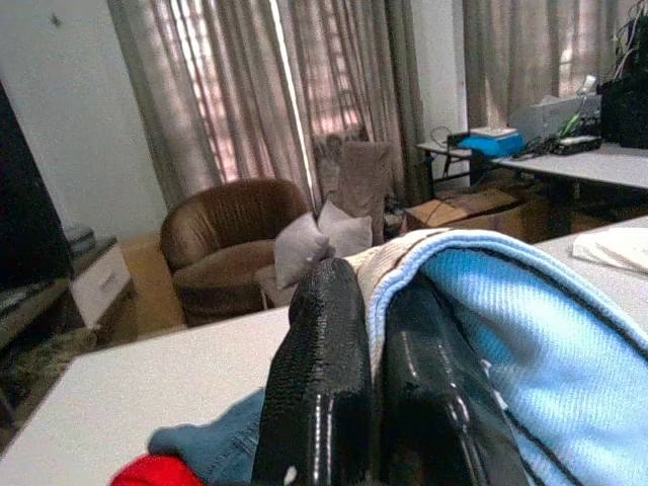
1. In terms of distance from the camera, does the surface at (421, 305) exceed the surface at (604, 235)?
No
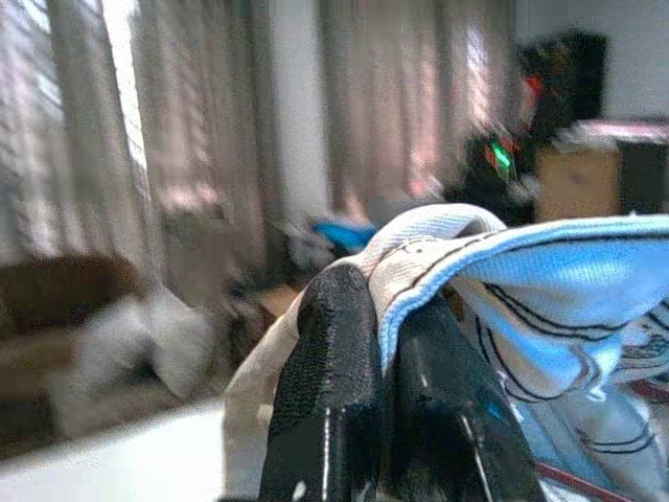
2. In terms of distance from the camera, does the surface at (616, 290) exceed the surface at (409, 232)?
No
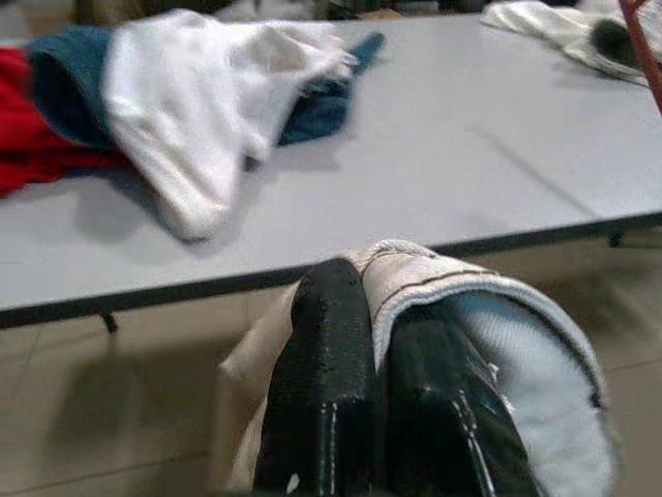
3. In terms of distance from the camera, does the surface at (208, 243) exceed the surface at (1, 151)?
No
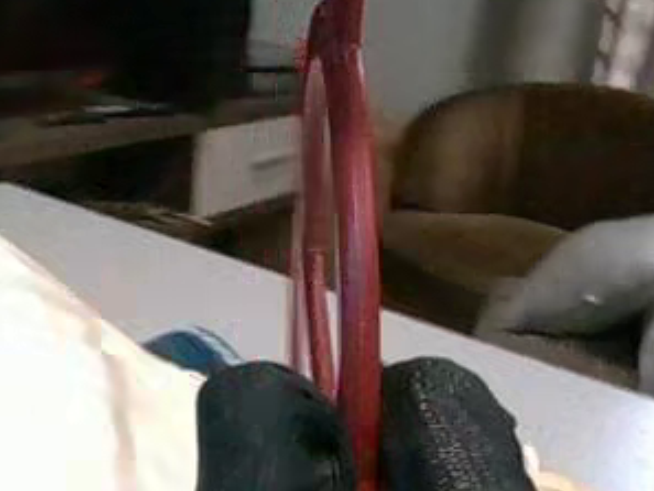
4. In terms of distance from the camera, does the surface at (69, 219) exceed the surface at (31, 371)?
Yes
